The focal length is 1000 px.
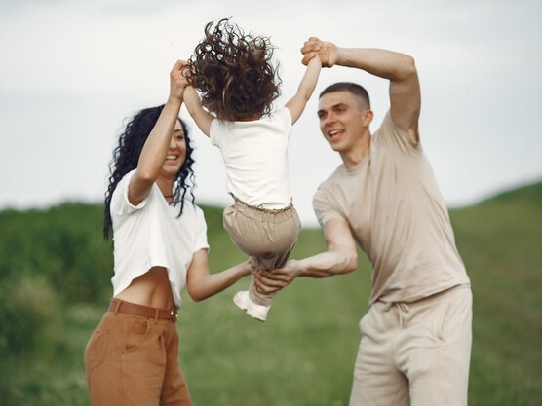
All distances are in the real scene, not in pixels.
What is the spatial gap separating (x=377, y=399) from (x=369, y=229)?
1.13 meters

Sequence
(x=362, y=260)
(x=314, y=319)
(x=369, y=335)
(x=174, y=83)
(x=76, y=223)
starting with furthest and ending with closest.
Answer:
(x=362, y=260), (x=76, y=223), (x=314, y=319), (x=369, y=335), (x=174, y=83)

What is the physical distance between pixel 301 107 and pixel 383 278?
1671 mm

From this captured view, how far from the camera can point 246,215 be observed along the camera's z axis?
17.5 ft

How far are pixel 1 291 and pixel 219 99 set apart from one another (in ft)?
32.3

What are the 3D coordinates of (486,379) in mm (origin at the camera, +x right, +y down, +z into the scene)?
(2727, 2229, 12677)

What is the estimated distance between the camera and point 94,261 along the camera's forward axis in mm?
26025

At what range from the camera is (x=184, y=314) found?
79.4 ft

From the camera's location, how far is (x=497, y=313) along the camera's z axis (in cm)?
2001

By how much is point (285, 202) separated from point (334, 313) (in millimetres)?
18142

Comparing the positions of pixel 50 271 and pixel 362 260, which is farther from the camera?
pixel 362 260

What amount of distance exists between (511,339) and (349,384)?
183 inches

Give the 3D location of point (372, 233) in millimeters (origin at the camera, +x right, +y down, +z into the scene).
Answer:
(683, 202, 6722)

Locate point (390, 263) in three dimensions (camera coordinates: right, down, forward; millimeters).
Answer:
(794, 402, 6668)

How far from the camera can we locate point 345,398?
1230 centimetres

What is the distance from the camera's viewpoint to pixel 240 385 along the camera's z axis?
14521mm

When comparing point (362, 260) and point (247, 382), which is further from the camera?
point (362, 260)

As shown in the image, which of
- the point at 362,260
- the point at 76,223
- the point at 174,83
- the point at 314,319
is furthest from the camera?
the point at 362,260

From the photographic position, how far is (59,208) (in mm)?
35370

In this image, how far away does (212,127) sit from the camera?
544 centimetres

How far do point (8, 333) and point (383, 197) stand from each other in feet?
30.4

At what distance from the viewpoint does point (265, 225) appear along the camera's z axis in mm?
5316

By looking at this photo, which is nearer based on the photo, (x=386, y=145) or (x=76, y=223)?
(x=386, y=145)
